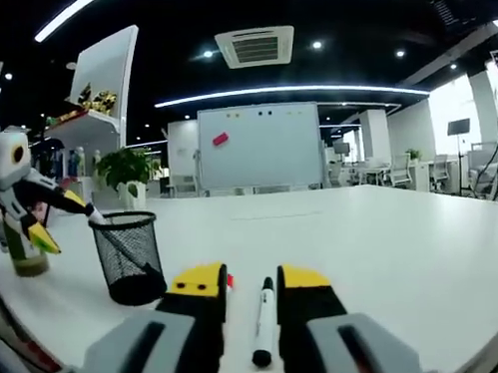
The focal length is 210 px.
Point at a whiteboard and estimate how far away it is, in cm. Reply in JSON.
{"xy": [258, 148], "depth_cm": 148.0}
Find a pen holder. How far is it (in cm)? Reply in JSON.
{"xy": [130, 254], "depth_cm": 17.7}
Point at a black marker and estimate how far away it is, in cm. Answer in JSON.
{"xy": [264, 319], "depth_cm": 14.5}
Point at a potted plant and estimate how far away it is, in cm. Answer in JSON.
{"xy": [130, 170], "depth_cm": 87.7}
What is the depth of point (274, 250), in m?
0.344
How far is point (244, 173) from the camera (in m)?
1.487
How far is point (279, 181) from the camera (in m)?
1.470
